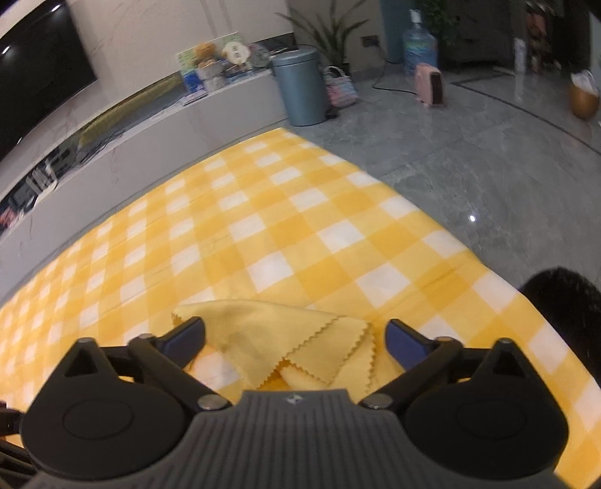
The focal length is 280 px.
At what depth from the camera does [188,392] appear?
5.7 centimetres

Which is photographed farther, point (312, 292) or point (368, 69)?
point (368, 69)

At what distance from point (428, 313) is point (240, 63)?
1.62 m

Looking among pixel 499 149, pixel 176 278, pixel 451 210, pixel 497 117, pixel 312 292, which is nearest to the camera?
pixel 312 292

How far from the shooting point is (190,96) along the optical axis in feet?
4.30

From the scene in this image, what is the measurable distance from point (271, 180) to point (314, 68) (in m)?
1.20

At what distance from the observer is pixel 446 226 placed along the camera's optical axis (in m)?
0.72

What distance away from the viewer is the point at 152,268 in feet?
0.81

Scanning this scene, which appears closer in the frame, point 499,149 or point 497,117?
point 499,149

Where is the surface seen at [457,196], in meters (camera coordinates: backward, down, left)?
(-0.785, -0.183, -0.514)

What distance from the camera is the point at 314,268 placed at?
204mm

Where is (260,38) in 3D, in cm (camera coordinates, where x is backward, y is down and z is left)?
(-132.2, -129.1, 21.7)

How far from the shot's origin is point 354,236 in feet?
0.71

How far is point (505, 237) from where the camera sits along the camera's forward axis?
63.9cm

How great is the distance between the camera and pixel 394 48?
5.554 feet

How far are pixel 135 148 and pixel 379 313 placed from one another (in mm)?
1475

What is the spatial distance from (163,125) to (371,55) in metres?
1.57

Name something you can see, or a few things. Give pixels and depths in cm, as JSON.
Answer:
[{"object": "long low white ledge", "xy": [169, 124], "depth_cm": 121.9}, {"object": "yellow cleaning cloth", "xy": [293, 338], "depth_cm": 15.1}, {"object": "blue-grey bin", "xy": [300, 90], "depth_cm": 122.3}, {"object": "grey stone floor", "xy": [488, 169], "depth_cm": 84.3}]
